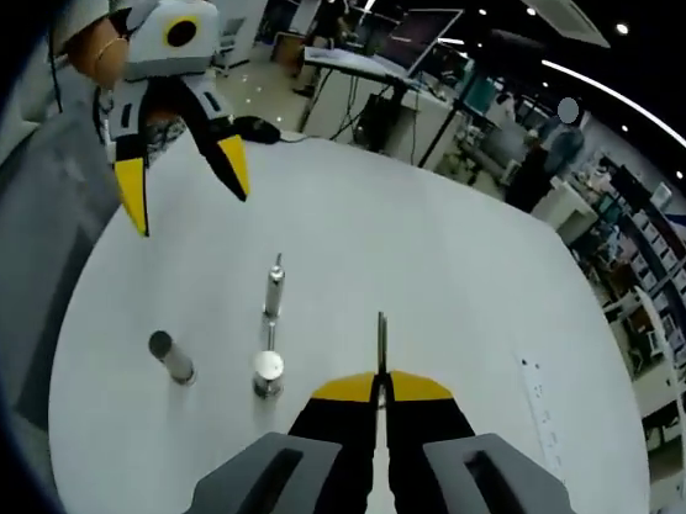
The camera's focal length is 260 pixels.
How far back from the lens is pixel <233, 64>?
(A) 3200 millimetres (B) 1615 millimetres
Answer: (A) 3200 millimetres
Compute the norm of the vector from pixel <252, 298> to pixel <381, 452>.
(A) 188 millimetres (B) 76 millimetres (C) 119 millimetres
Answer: (A) 188 millimetres
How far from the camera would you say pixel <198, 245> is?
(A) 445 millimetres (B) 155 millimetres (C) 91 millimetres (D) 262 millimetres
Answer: (D) 262 millimetres
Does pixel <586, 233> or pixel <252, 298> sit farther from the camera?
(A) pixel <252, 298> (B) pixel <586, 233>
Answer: (B) pixel <586, 233>
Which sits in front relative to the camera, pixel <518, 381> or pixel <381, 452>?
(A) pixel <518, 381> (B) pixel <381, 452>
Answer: (B) pixel <381, 452>
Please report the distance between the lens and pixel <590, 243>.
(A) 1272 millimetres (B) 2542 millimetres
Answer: (B) 2542 millimetres
